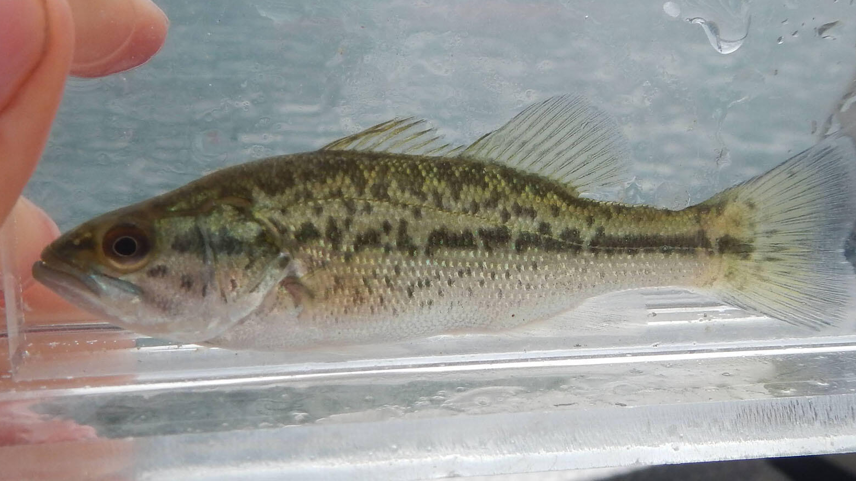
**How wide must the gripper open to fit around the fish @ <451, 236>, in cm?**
About 2 cm, judging by the image.

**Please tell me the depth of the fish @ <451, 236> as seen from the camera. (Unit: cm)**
Looks like 10 cm.

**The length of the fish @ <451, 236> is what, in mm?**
Maybe 88 mm.

